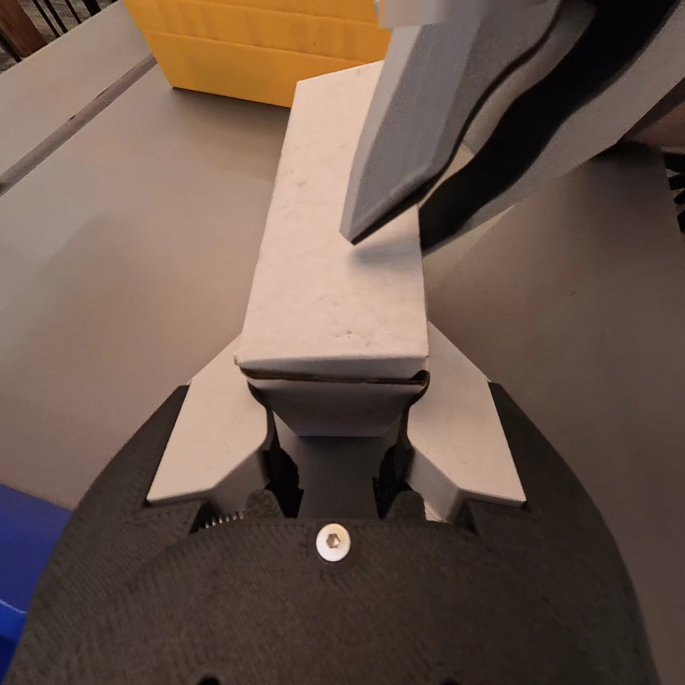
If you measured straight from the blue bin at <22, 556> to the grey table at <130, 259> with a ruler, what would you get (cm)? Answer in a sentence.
Going straight from the blue bin at <22, 556> to the grey table at <130, 259> covers 20.6 centimetres.
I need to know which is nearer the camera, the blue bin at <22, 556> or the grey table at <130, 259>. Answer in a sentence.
Of the blue bin at <22, 556> and the grey table at <130, 259>, the camera is closer to the blue bin.
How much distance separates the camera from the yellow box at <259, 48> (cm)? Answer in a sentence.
Measured from the camera, the yellow box at <259, 48> is 27.2 centimetres away.
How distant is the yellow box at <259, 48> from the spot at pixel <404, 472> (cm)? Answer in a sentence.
The 3D distance between the spot at pixel <404, 472> and the yellow box at <259, 48> comes to 38.2 centimetres.
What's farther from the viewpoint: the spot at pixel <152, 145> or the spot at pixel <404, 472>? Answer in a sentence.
Between the spot at pixel <152, 145> and the spot at pixel <404, 472>, the more distant from the lens is the spot at pixel <152, 145>.
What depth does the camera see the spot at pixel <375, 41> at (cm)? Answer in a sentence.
The scene depth at the spot at pixel <375, 41> is 23.9 centimetres.
